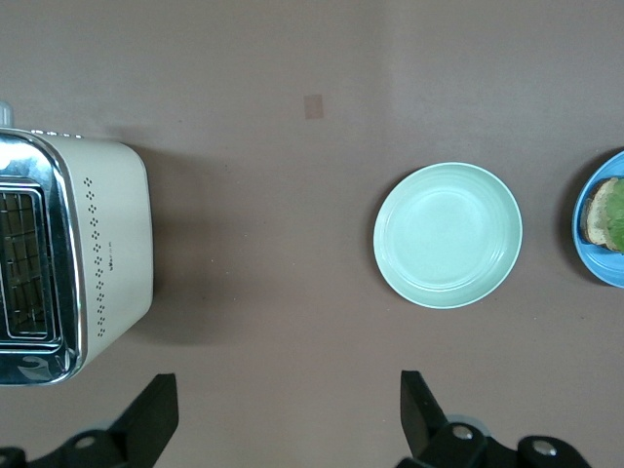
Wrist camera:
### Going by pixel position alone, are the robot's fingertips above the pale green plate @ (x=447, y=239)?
No

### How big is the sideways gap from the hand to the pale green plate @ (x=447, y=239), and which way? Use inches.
Right: 7.5 inches

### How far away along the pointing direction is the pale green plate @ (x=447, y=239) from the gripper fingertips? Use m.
0.358 metres

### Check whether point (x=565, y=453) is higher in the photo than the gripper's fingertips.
No

